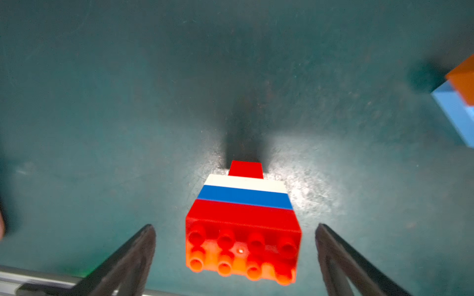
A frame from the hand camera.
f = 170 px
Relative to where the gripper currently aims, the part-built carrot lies 0.5 cm to the right and 1.2 cm up.
